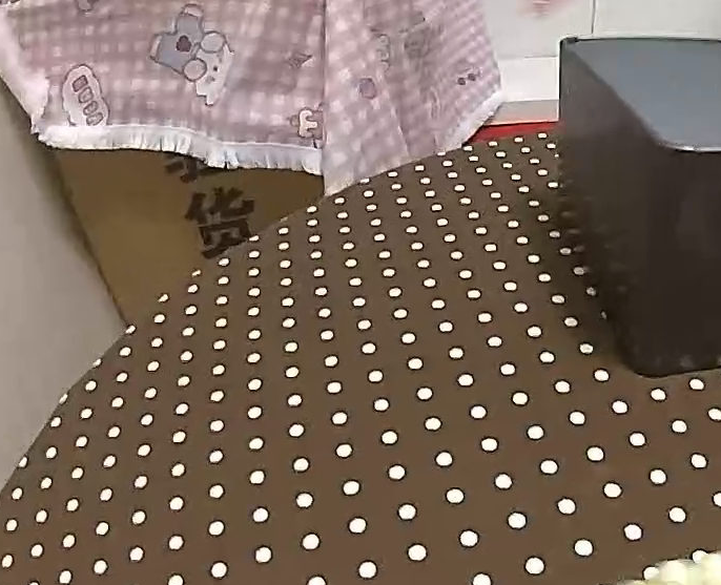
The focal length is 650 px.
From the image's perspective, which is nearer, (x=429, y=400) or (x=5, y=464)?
(x=429, y=400)

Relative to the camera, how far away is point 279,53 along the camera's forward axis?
67.7 centimetres

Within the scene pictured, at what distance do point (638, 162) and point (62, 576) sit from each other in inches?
7.05

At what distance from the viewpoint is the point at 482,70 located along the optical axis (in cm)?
118.4

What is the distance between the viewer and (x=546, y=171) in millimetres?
265

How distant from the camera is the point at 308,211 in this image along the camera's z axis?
27.1 centimetres

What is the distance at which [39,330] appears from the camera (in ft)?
2.648

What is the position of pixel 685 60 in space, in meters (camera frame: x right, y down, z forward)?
(0.103, -0.087, 0.196)

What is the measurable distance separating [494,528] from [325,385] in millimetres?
68

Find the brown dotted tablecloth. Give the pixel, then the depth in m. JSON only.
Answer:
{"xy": [322, 446], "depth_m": 0.166}

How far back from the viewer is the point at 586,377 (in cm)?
16.6

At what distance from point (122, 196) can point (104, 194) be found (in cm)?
2.8

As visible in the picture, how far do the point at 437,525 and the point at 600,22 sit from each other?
1473 millimetres

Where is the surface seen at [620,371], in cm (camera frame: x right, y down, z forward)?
(7.0, 2.0, 16.6)

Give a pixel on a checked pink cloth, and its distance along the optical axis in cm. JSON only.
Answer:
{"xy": [239, 29], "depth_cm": 67.0}

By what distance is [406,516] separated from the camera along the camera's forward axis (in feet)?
0.472

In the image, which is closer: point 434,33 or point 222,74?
point 222,74

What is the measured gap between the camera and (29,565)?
15.7 cm

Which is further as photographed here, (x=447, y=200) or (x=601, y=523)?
(x=447, y=200)
